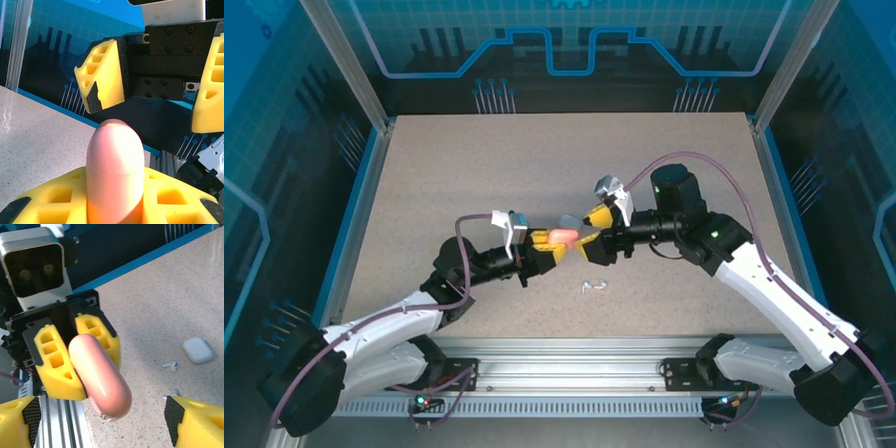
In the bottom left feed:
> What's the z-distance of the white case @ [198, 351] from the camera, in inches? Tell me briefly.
The z-distance from the camera to the white case @ [198, 351] is 15in.
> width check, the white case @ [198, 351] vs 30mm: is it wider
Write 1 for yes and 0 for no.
1
